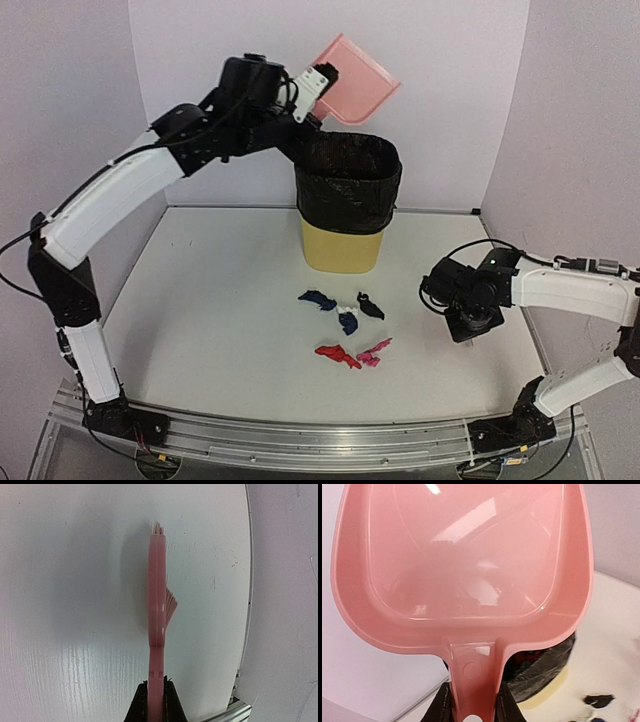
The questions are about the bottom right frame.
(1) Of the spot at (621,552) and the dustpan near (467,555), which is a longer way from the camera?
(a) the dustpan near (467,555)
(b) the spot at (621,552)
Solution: (b) the spot at (621,552)
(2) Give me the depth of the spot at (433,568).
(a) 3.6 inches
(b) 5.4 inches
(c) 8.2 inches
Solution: (a) 3.6 inches
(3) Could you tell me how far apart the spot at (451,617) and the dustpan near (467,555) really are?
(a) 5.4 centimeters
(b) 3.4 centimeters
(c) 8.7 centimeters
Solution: (b) 3.4 centimeters
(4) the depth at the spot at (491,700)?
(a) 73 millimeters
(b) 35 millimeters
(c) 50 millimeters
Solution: (a) 73 millimeters
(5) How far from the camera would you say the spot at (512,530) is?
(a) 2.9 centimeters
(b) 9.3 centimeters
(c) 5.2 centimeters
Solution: (b) 9.3 centimeters
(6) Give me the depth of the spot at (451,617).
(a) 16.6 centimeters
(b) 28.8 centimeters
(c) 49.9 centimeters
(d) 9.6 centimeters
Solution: (d) 9.6 centimeters
